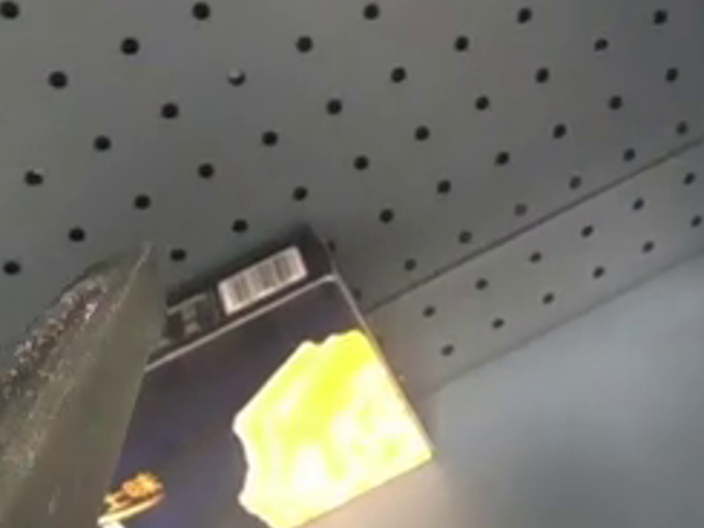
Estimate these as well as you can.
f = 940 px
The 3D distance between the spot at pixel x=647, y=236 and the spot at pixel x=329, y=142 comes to 155mm.
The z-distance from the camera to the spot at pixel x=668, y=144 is 385mm.
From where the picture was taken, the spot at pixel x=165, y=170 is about 335mm away.
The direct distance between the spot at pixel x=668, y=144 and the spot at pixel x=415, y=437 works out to 160mm.
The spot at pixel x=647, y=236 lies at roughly 407mm from the camera.
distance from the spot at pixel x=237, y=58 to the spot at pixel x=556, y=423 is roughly 188mm
